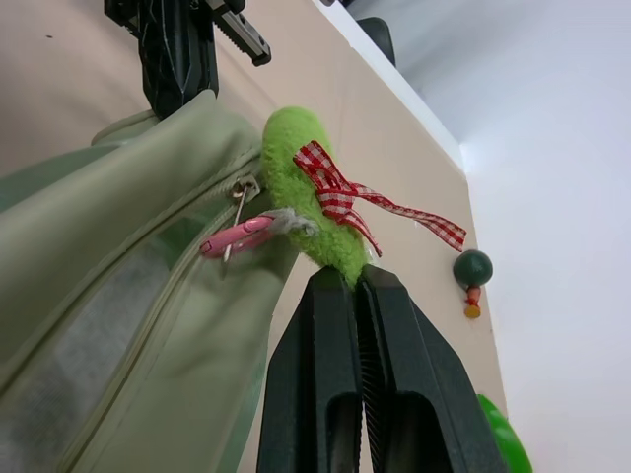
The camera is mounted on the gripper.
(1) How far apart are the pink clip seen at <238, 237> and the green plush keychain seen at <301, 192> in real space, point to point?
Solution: 0.021 m
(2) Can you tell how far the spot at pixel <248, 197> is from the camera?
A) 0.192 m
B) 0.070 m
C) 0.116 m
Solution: C) 0.116 m
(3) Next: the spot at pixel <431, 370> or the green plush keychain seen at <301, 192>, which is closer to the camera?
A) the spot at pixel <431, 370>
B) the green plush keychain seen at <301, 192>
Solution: A) the spot at pixel <431, 370>
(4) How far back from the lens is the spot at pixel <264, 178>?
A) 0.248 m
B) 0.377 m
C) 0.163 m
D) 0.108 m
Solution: D) 0.108 m
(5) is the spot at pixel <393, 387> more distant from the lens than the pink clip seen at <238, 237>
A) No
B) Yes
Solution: A) No
